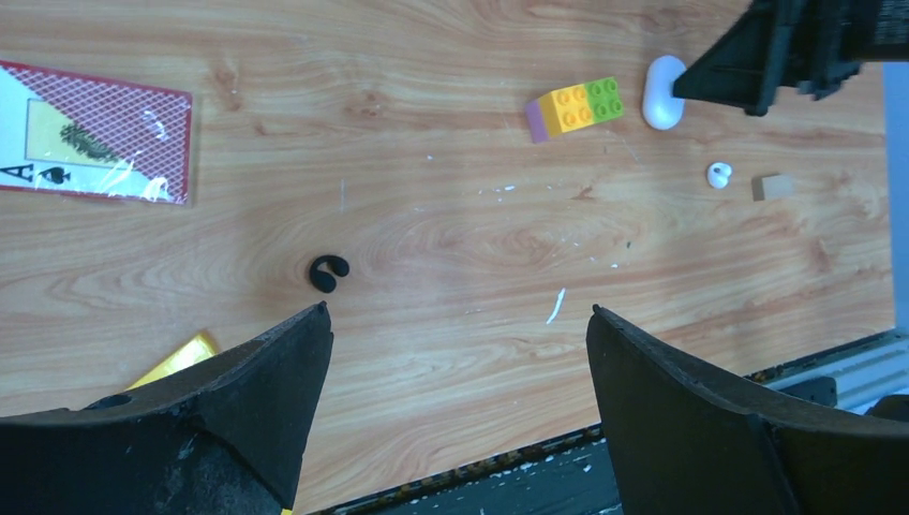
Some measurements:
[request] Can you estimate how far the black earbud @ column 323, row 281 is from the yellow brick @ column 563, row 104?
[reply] About 215 mm
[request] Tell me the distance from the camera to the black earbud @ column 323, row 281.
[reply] About 306 mm
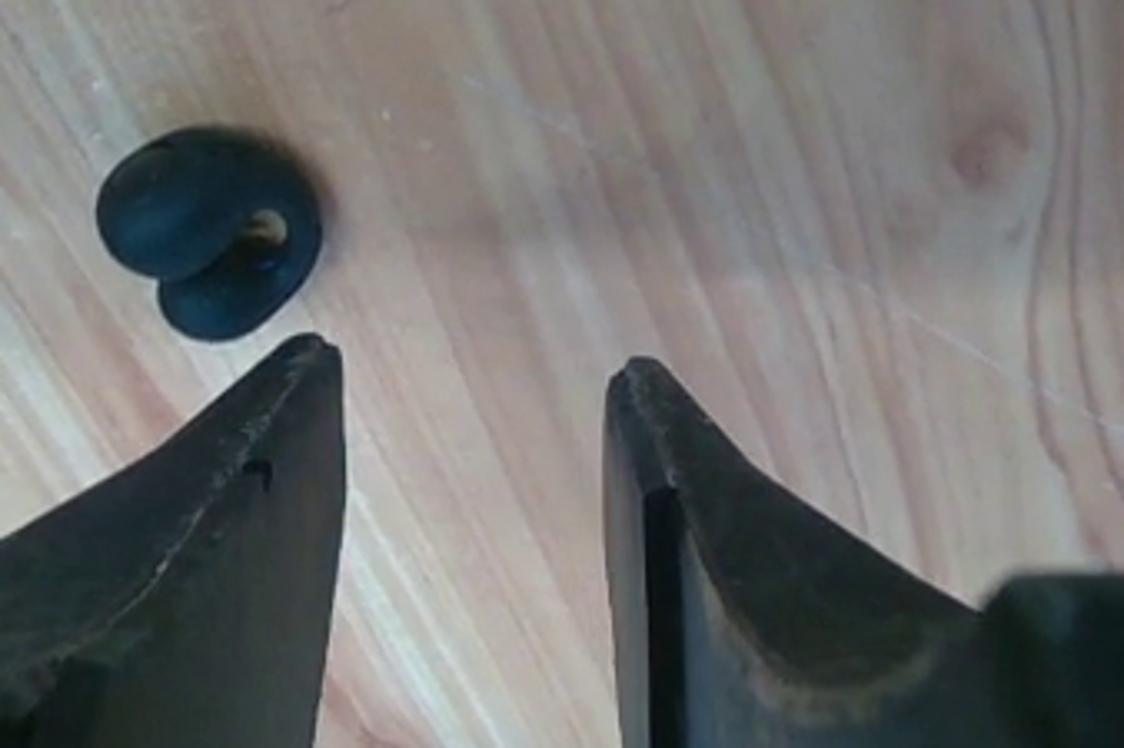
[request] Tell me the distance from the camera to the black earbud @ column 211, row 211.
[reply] About 156 mm
